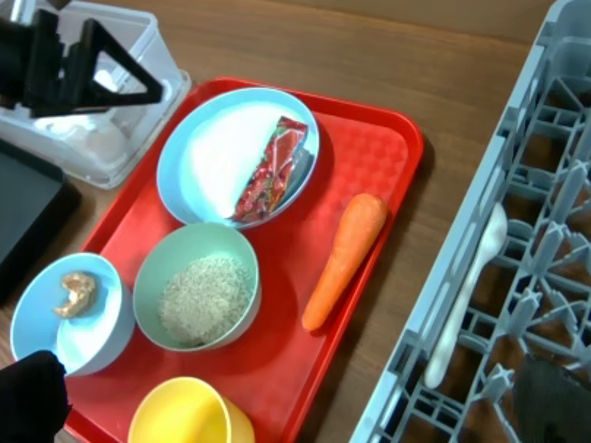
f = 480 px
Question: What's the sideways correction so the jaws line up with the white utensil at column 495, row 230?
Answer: Right: 16.2 cm.

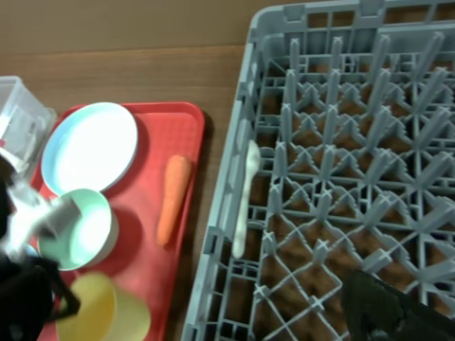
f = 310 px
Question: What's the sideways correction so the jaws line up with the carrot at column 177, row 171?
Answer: Left: 2.6 cm.

